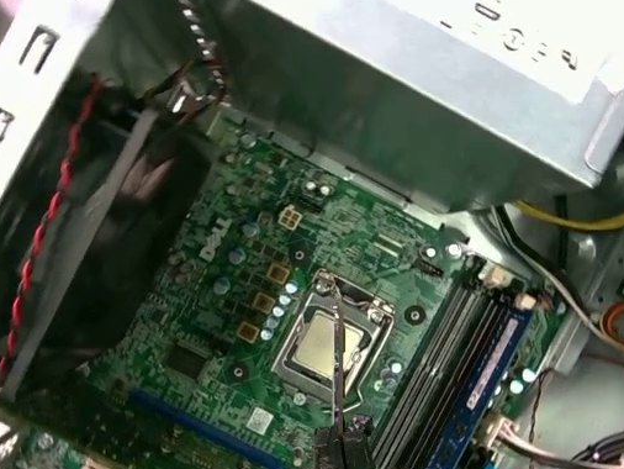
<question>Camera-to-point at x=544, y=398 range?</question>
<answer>roughly 29.8 cm</answer>
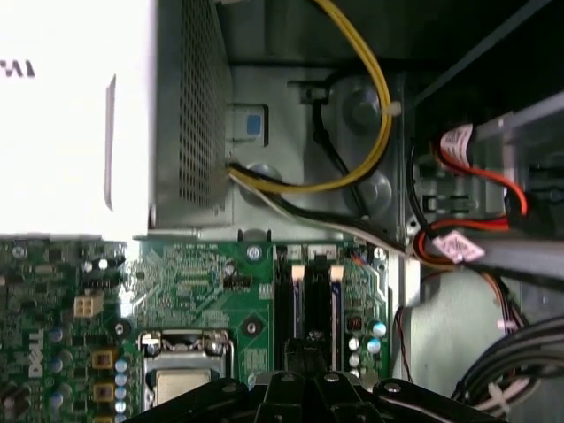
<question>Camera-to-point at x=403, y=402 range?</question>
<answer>roughly 10.0 cm</answer>
